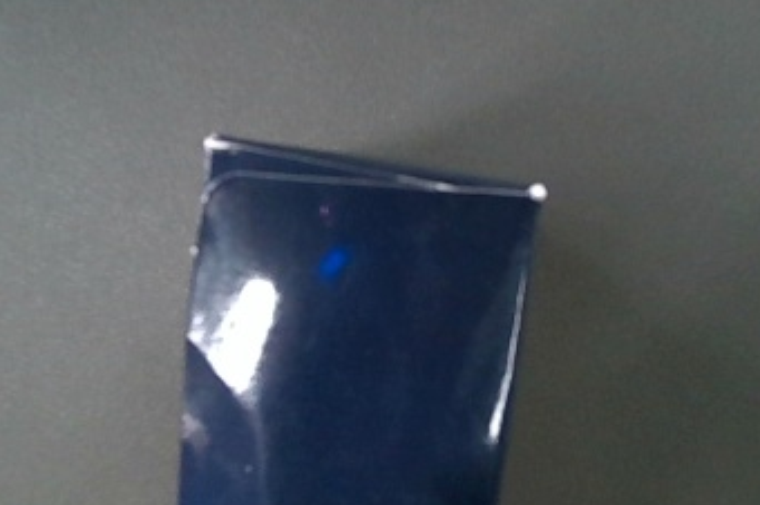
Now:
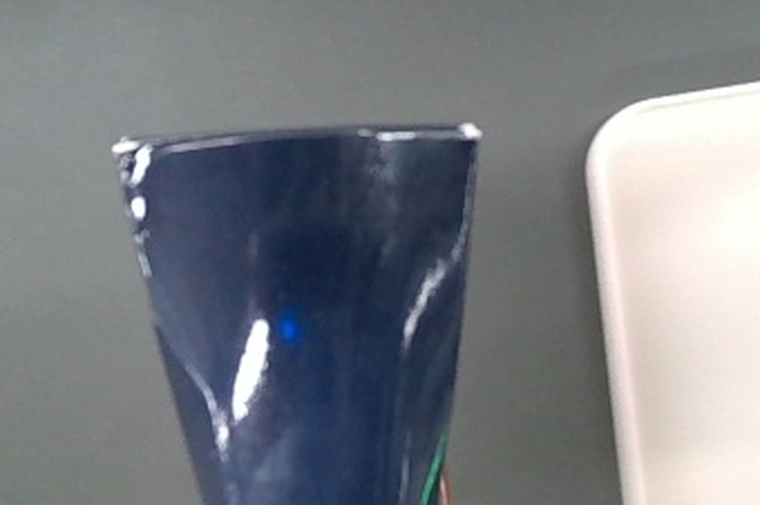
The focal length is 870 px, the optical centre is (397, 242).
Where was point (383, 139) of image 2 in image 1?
moved
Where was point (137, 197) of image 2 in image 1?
moved
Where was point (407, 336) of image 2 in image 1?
moved
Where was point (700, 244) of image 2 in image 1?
out of view
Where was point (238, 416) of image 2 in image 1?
moved
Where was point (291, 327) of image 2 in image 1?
moved
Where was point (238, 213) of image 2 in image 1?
moved
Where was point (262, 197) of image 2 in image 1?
moved
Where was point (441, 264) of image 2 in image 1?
moved
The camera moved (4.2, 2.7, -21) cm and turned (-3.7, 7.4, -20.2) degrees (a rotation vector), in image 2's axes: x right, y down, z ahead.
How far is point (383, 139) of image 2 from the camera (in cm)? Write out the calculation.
In image 1: it moved, so can't triangulate
Estimated depth ~ 10.4 cm
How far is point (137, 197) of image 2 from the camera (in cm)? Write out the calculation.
In image 1: it moved, so can't triangulate
Estimated depth ~ 10.8 cm
